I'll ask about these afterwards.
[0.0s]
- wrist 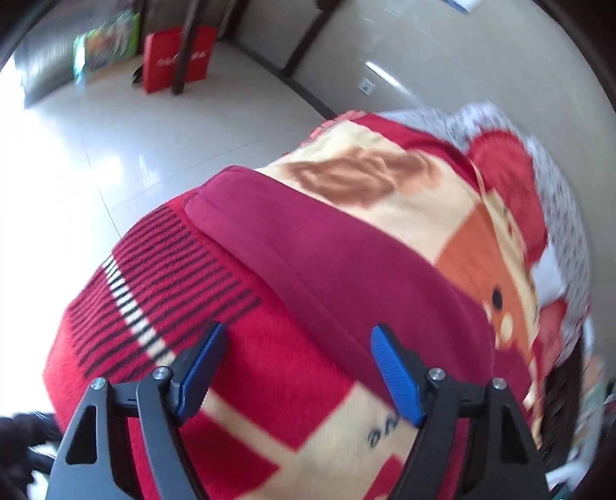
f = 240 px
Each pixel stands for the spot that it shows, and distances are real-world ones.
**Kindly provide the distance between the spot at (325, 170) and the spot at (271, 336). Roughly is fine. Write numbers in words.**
one hundred sixty-eight millimetres

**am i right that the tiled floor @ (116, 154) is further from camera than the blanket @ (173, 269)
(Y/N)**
Y

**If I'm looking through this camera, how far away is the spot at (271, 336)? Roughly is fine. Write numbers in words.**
one hundred fifteen millimetres

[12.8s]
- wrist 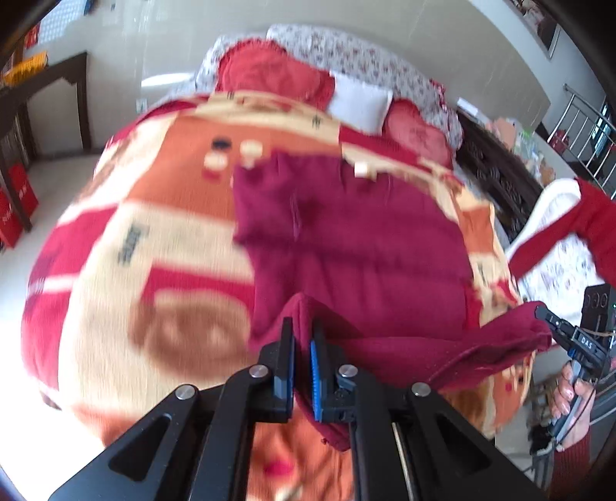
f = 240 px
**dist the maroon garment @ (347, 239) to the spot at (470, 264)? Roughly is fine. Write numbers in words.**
two hundred sixty-seven millimetres

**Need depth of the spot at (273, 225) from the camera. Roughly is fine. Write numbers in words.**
two hundred ninety-five millimetres

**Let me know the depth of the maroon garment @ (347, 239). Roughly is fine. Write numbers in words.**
three hundred thirty-eight millimetres

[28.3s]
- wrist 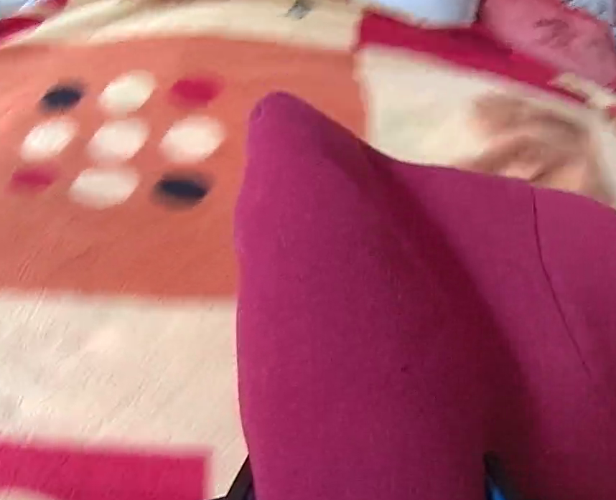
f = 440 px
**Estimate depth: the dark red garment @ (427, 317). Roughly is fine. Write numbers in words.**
one hundred seventeen millimetres

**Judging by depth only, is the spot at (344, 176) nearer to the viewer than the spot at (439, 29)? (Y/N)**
Y

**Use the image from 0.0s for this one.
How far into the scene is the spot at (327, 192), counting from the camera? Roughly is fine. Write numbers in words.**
one hundred ninety-nine millimetres

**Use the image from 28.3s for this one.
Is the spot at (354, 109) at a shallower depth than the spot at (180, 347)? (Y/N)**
N

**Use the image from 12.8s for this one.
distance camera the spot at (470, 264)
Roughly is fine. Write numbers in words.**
three hundred sixty-nine millimetres

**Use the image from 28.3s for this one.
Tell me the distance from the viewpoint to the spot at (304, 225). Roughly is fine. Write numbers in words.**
one hundred thirty-four millimetres

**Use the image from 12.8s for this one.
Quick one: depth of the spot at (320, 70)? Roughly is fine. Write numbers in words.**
six hundred seventy-five millimetres

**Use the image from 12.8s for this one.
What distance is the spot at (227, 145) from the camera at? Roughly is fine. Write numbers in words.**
three hundred sixty-six millimetres

